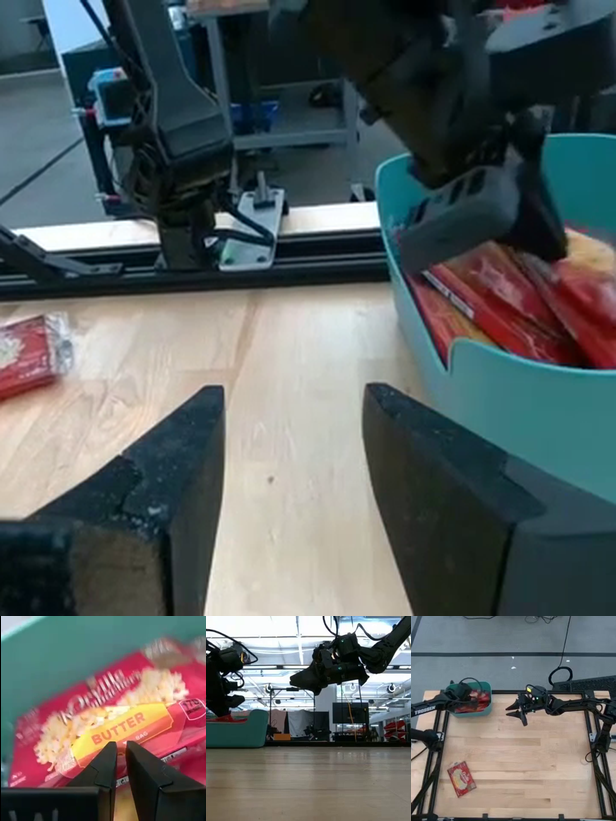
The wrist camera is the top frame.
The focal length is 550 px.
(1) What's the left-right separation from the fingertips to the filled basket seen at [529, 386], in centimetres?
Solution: Right by 10.5 cm.
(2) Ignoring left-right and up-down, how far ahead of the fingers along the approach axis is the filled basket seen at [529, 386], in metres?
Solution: Approx. 0.100 m.
